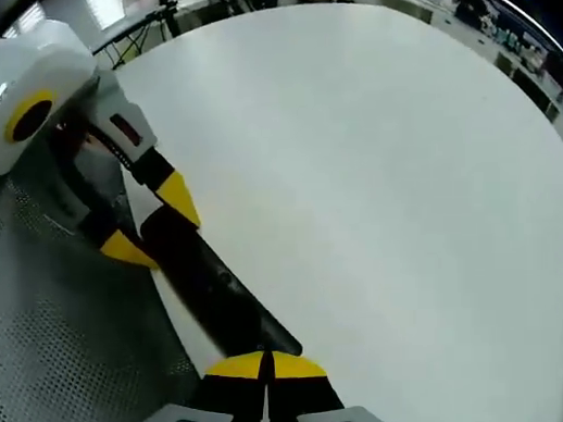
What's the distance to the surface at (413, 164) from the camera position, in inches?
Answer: 7.5 in.
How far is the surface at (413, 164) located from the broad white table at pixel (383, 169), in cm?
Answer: About 3.6 cm, straight-line.
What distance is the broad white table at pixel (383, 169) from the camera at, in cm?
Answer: I'd estimate 18.8 cm.
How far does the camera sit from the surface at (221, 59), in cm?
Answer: 33.0 cm, roughly.
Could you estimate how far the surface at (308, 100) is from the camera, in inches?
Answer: Around 9.5 in.
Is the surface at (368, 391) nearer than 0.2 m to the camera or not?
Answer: Yes
